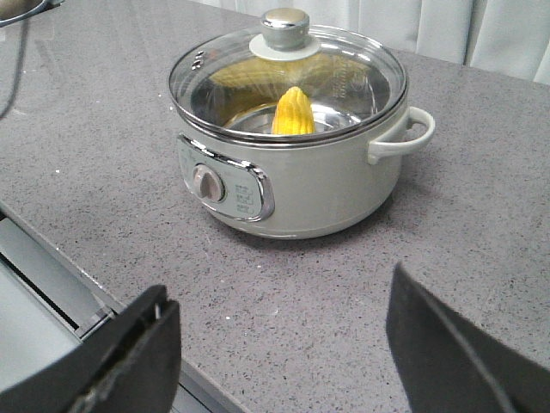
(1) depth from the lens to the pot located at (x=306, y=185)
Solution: 37.6 cm.
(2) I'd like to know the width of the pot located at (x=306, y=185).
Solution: 24.7 cm.
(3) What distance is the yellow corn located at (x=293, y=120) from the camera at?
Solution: 46.1 cm.
